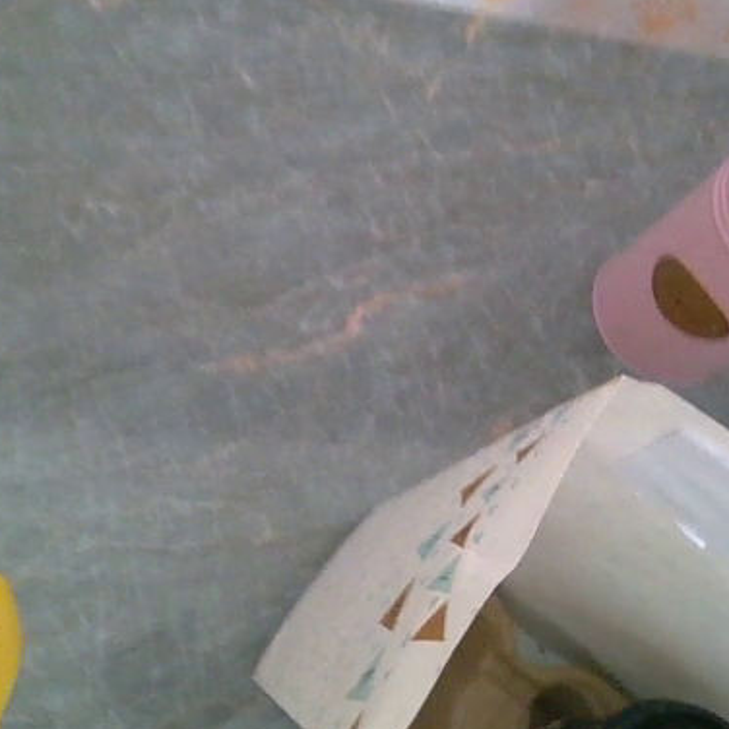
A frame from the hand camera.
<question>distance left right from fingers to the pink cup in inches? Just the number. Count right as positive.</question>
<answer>7</answer>
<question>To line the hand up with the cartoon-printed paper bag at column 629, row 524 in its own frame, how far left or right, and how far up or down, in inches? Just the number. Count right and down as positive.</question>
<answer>(3, 4)</answer>
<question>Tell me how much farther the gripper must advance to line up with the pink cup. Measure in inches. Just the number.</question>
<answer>13</answer>
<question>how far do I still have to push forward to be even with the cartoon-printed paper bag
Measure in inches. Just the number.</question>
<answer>5</answer>
